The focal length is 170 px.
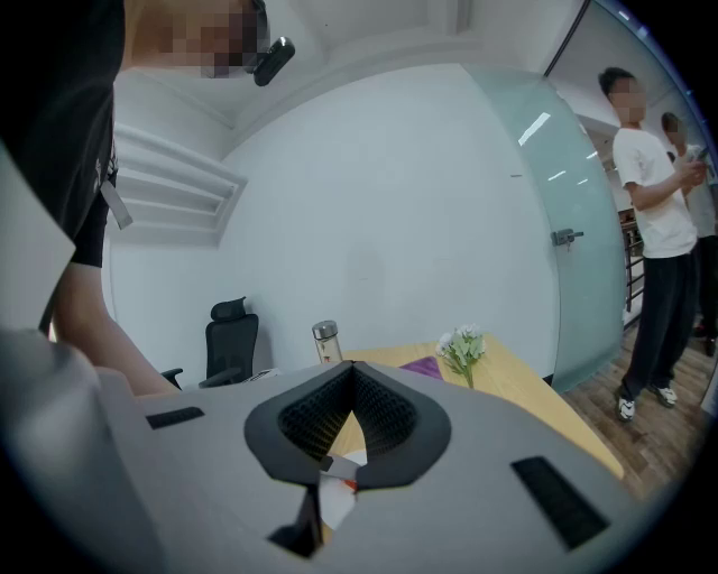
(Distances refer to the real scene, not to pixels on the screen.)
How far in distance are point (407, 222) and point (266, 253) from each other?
3.193 feet

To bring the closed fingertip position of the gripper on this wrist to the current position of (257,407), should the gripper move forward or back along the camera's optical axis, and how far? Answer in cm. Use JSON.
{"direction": "back", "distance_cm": 5.6}

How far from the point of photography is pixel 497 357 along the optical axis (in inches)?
14.72

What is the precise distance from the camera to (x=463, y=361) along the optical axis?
1.217ft

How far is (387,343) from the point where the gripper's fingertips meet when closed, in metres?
0.923

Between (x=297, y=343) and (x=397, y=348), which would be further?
(x=297, y=343)

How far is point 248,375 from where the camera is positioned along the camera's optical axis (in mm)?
918

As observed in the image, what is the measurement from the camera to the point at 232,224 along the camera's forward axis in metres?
1.210

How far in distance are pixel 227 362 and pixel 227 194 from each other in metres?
1.416

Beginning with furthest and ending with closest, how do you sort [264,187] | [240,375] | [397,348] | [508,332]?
[264,187] → [240,375] → [508,332] → [397,348]

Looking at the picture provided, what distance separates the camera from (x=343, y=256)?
97.5 cm

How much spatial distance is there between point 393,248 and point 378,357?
22.37 inches

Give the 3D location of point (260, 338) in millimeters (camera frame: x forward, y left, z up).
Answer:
(1231, 788, -449)

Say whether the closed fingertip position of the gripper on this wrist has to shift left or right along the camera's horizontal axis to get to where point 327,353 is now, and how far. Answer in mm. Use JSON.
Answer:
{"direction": "left", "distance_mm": 71}

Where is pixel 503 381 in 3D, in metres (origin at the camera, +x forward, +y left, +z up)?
(0.282, -0.332, -0.226)

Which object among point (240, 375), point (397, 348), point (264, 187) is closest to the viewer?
point (397, 348)

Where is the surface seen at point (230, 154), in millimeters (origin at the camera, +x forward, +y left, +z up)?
(1177, 1246, 1264)

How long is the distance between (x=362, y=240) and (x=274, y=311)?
2.665 ft

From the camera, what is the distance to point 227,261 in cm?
126.1

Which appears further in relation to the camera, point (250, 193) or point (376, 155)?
point (250, 193)

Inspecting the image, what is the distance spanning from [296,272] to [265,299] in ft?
1.190

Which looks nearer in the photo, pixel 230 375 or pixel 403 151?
pixel 230 375

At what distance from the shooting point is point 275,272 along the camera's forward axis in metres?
1.120

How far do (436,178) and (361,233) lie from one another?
52.5cm

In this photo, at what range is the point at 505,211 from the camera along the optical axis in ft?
2.318

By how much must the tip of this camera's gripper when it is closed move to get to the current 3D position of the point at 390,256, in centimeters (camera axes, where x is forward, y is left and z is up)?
(79.9, -18.8, 19.9)

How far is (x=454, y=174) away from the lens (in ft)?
2.501
